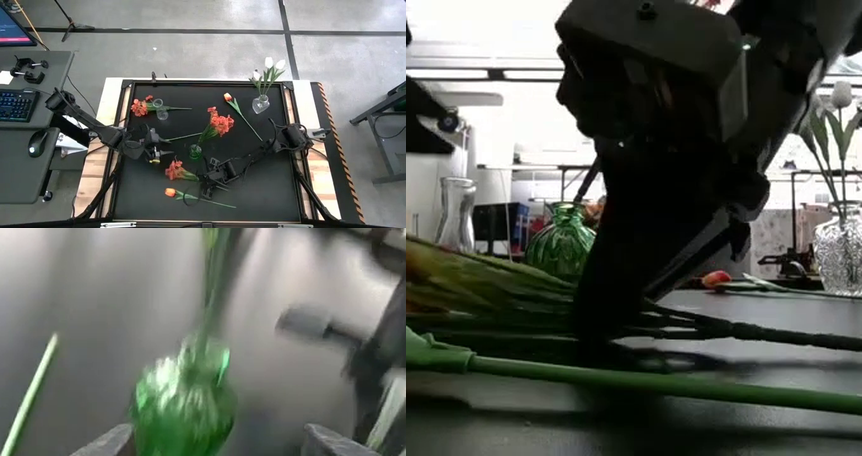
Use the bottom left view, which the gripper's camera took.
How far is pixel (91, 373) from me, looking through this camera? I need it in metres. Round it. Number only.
0.28

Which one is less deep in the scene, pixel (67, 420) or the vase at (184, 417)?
vase at (184, 417)

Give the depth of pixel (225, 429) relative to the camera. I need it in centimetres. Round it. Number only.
23

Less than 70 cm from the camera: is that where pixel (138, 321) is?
yes

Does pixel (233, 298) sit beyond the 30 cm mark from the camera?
yes

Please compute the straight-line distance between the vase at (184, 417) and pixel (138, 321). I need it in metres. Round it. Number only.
0.14

